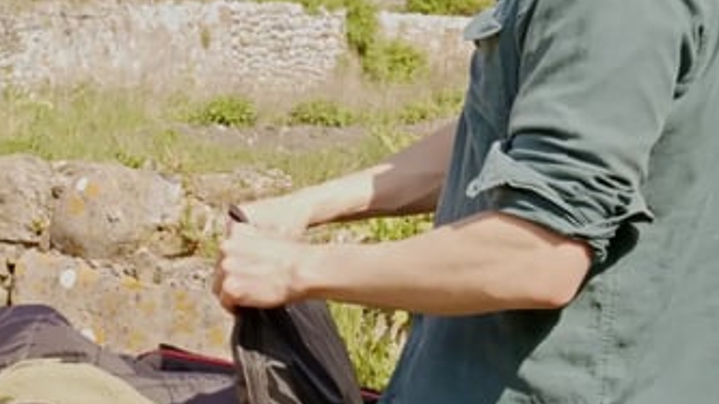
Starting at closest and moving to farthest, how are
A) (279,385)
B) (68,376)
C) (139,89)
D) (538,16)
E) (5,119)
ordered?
(538,16) < (279,385) < (68,376) < (5,119) < (139,89)

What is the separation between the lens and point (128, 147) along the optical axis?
39.8ft

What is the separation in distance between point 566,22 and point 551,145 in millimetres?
151

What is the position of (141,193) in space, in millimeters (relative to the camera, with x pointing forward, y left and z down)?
(4608, 780, -32)

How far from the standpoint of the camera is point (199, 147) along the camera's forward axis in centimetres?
1418

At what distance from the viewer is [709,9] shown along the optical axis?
1692mm

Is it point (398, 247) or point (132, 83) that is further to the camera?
point (132, 83)

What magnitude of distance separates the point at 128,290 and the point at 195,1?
18321 millimetres

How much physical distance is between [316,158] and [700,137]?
12.1 metres

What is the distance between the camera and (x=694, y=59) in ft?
5.58

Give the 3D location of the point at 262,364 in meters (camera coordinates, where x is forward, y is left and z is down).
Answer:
(2.02, 0.15, 0.25)

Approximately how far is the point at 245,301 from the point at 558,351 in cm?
46

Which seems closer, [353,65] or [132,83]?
[132,83]

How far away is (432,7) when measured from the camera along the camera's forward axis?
101 feet

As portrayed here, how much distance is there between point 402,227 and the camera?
4.64 meters

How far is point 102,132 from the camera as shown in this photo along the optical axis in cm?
1362

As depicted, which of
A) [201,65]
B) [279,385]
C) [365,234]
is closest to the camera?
[279,385]

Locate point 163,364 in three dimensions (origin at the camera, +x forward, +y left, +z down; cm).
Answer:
(341, 52, 43)

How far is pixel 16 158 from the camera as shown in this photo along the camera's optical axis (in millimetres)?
4656

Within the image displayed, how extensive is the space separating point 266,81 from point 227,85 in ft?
4.68

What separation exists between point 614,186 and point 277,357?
665 millimetres

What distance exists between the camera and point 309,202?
7.55 ft

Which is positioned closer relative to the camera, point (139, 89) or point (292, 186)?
point (292, 186)
